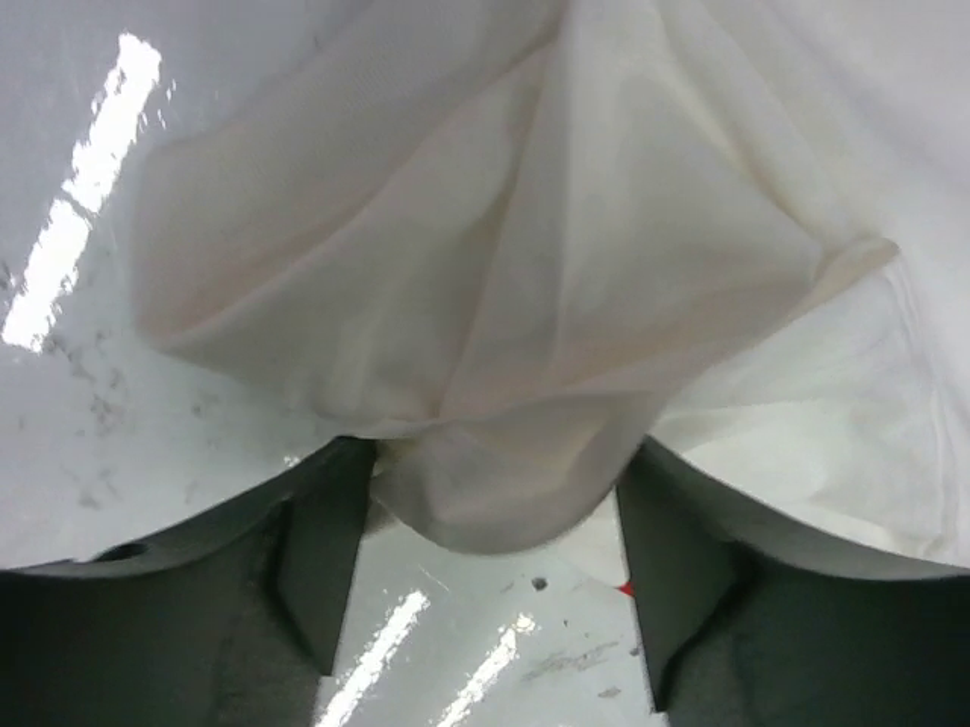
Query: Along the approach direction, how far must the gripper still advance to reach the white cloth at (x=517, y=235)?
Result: approx. 0.024 metres
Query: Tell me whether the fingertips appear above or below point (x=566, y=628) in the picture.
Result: above
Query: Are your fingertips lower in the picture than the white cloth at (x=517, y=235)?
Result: yes
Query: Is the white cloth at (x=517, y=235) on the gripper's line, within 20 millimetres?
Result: no
